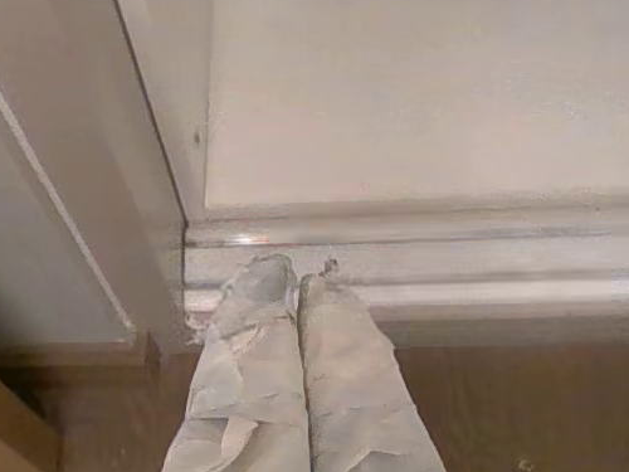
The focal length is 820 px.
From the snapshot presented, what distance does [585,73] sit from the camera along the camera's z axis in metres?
0.803

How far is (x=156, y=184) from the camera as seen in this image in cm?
60.6

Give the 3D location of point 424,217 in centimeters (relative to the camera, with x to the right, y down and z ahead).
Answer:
(9.6, -1.5, 74.6)

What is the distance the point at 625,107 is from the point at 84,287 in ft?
1.679

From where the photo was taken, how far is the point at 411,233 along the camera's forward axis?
74.1 centimetres

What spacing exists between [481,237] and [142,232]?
32.8 cm

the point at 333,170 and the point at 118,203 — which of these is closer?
the point at 118,203

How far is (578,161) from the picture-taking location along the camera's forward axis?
76.4 cm

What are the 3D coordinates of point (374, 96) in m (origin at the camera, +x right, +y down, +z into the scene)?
(0.053, -0.128, 0.789)

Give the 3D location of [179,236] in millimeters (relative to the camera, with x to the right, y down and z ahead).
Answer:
(-114, 0, 678)

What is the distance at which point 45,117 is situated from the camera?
42.5 cm

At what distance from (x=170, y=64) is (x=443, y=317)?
1.032 feet

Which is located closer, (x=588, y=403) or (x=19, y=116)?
(x=19, y=116)

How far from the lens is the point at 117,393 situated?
69.5 centimetres

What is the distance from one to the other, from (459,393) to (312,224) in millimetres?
194

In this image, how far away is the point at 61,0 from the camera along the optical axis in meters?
0.380

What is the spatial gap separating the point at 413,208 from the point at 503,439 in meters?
0.215

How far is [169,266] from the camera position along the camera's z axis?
0.623 meters

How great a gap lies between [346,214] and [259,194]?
80 mm

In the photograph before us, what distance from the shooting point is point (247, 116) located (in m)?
0.776
